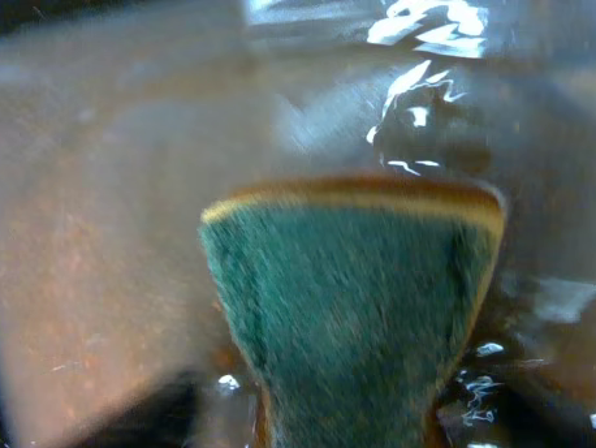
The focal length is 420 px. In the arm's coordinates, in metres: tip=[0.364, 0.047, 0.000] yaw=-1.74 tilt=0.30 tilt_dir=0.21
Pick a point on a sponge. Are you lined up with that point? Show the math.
Sponge: pixel (353, 327)
Going straight down, the gripper lands at: (348, 386)
Gap right in the image ~ 0.001 m
Gap up in the image ~ 0.014 m
Image right, in the arm's axes = (cos(yaw), sin(yaw)) = (cos(-1.74), sin(-1.74)) = (-0.168, -0.986)
Image up, in the arm's axes = (-sin(yaw), cos(yaw)) = (0.986, -0.168)
Move = gap right * image right + gap up * image up = 0.001 * (-0.168, -0.986) + 0.014 * (0.986, -0.168) = (0.014, -0.003) m
New position = tip + move = (0.364, 0.047) + (0.014, -0.003) = (0.378, 0.044) m
Length of the move = sqrt(0.014**2 + (-0.003)**2) = 0.014 m
Lined up (within 0.02 m)? 0.014 < 0.02, so yes
